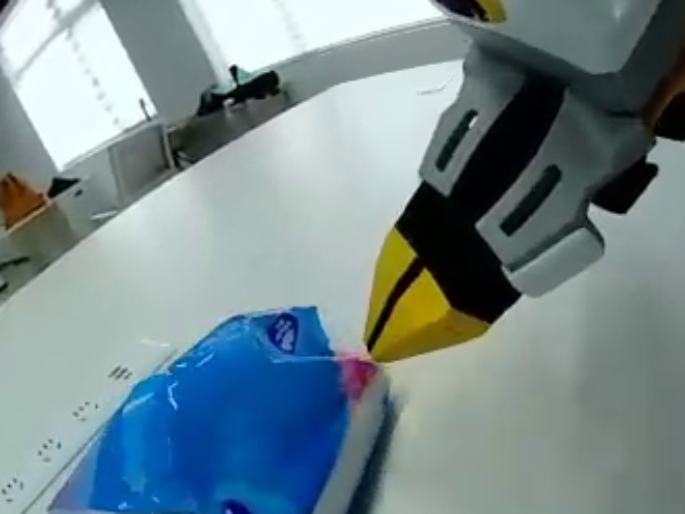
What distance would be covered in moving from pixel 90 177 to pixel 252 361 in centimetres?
340.3

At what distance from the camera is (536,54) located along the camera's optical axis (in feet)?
0.353

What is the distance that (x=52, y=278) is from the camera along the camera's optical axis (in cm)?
66.0

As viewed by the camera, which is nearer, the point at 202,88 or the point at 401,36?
the point at 401,36

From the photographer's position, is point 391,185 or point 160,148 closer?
point 391,185

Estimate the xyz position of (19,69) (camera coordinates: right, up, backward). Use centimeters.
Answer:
(-302.4, 209.2, -326.2)

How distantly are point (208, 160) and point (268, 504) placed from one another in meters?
1.043

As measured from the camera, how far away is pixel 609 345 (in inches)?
7.76

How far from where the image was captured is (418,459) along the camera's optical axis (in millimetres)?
177

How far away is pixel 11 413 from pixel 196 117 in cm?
237.5

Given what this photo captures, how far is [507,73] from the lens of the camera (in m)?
0.138

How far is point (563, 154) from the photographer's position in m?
0.119

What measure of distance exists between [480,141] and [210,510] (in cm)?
14.7

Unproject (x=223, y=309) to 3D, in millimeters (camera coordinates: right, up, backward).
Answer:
(-97, -43, -346)

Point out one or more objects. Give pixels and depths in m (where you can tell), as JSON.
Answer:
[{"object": "white table", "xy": [625, 492]}, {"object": "blue plastic tissue pack", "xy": [231, 430], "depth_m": 0.125}]

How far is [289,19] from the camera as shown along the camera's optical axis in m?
2.294

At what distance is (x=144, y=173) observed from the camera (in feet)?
7.575
